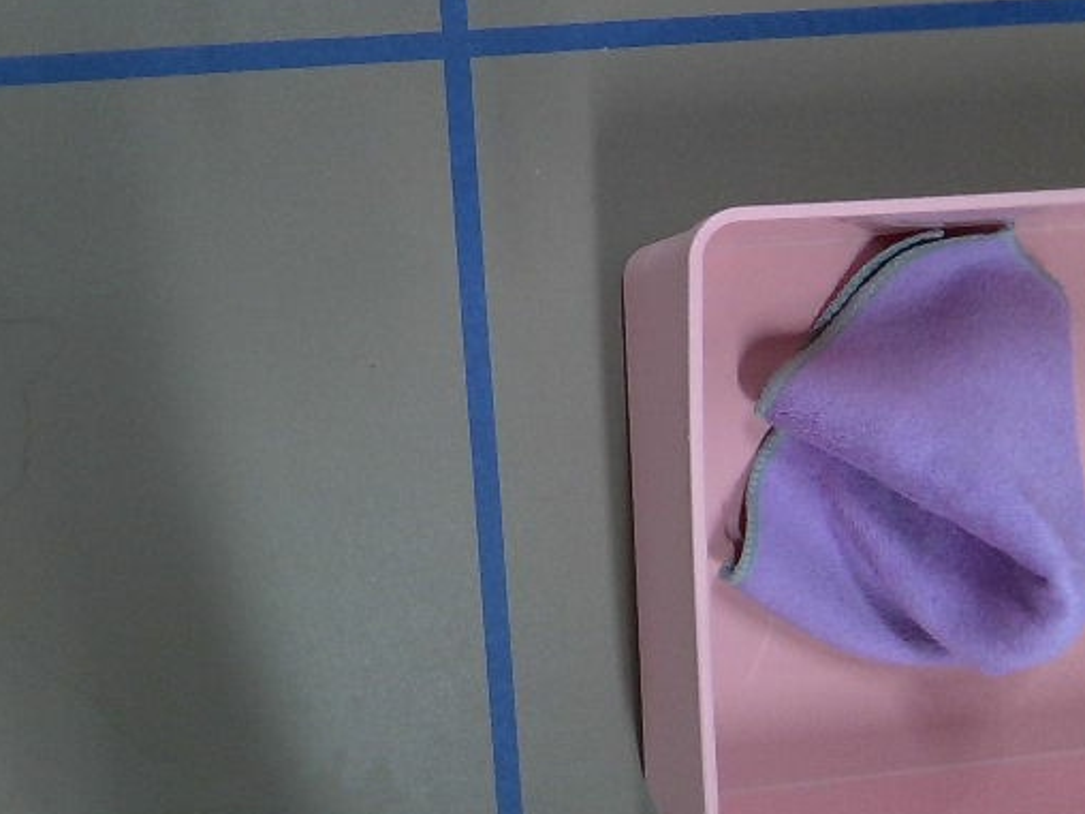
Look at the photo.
the purple cloth at (x=919, y=533) overall length:
6.5 inches
